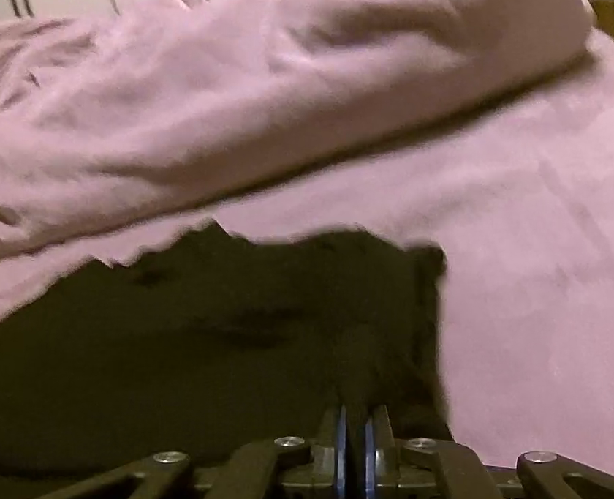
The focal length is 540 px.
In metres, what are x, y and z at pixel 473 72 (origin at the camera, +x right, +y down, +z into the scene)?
(0.154, -0.170, 0.479)

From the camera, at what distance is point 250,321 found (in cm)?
32.5

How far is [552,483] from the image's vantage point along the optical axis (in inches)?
2.87

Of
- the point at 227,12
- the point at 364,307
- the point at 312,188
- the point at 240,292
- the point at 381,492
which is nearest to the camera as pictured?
the point at 381,492

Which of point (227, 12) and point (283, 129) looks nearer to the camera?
point (283, 129)

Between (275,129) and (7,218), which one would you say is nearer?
(275,129)

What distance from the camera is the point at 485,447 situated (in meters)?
0.214

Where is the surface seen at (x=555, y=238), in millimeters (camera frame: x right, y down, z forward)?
(154, -8, 314)

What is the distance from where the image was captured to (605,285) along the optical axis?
26.8 cm

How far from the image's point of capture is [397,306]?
0.286 meters

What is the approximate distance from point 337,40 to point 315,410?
14.47 inches

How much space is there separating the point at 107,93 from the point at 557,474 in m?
0.638

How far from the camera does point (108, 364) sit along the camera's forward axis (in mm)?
336

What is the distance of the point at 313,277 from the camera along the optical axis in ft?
1.111

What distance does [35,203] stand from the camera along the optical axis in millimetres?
580

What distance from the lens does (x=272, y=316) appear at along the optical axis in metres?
0.324

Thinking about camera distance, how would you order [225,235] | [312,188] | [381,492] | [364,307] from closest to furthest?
[381,492] → [364,307] → [225,235] → [312,188]

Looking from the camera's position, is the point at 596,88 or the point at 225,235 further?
the point at 596,88

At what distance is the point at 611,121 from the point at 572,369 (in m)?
0.303

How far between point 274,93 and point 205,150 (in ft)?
0.276

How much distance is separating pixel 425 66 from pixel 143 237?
31.0 centimetres

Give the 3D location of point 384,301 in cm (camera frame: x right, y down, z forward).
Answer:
(4.2, 2.8, 29.4)

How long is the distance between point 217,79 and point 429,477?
1.741 feet
